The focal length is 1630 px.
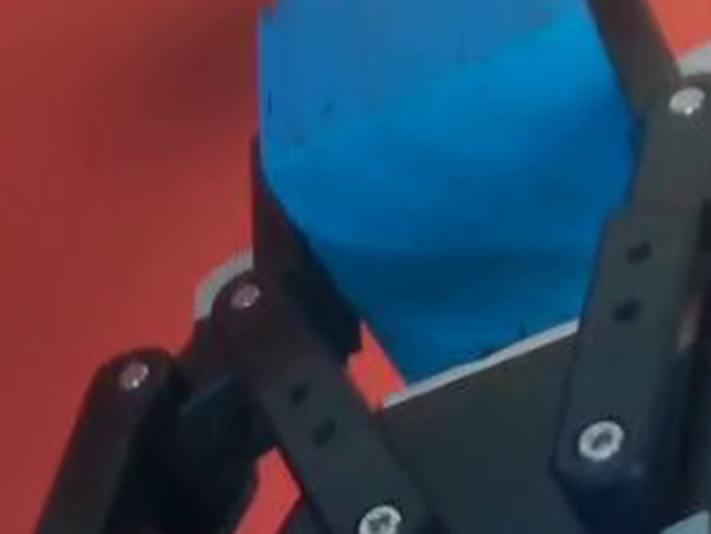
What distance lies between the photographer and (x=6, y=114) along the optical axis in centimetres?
32.9

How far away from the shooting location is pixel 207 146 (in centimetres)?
33.6

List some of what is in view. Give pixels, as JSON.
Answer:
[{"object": "big blue cube", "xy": [452, 146]}]

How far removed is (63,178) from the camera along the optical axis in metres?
0.339

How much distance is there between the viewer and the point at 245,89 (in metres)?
0.329

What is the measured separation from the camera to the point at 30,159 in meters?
0.336

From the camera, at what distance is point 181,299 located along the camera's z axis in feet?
1.174

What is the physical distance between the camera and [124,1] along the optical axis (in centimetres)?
31.7

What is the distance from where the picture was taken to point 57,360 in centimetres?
36.6
